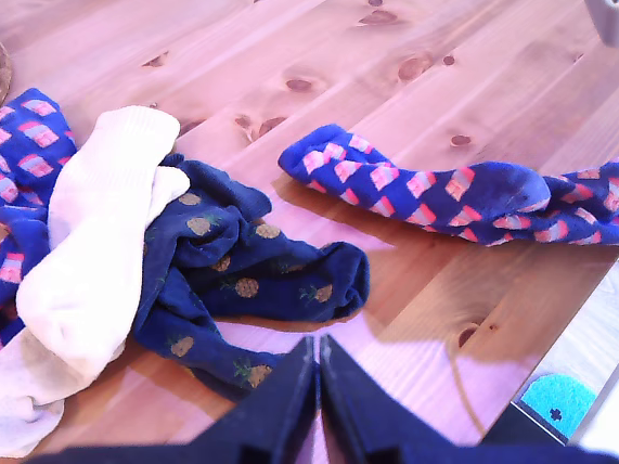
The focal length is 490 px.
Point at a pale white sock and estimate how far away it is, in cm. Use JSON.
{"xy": [8, 409], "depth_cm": 27.0}
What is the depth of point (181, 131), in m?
0.417
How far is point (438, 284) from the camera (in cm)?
35.2
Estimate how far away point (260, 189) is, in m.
0.390
